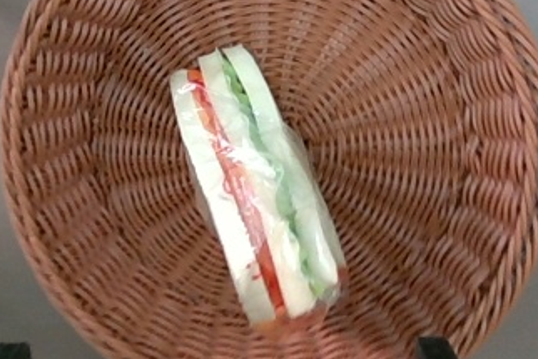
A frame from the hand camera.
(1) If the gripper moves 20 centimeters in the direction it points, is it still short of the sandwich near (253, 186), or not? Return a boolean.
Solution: False
